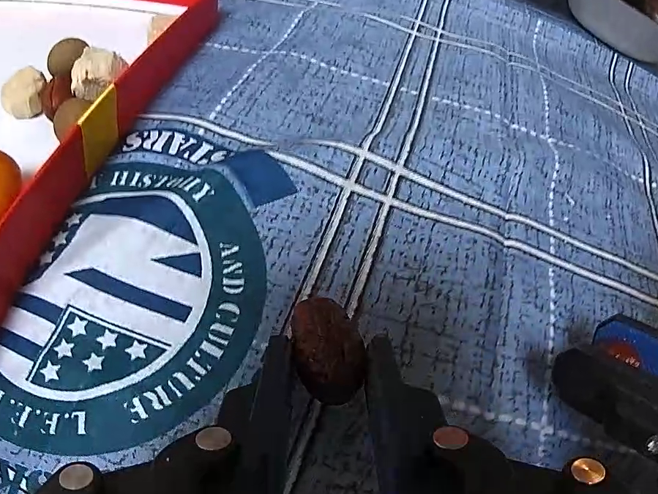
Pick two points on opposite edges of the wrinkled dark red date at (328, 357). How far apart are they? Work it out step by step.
Actual size ≈ 3.0 cm
Edges: (326, 298), (331, 405)
Apparent size = √((331 − 326)² + (405 − 298)²) = 107 px
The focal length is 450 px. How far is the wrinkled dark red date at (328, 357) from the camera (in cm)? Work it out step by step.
Depth = focal length × actual size ÷ apparent size = 450 × 3.0 ÷ 107 = 12.6 cm
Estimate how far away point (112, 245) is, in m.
0.14
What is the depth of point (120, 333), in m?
0.13
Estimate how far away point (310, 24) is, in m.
0.25
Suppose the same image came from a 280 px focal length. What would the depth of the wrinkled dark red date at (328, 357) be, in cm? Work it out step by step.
Depth = focal length × actual size ÷ apparent size = 280 × 3.0 ÷ 107 = 7.9 cm
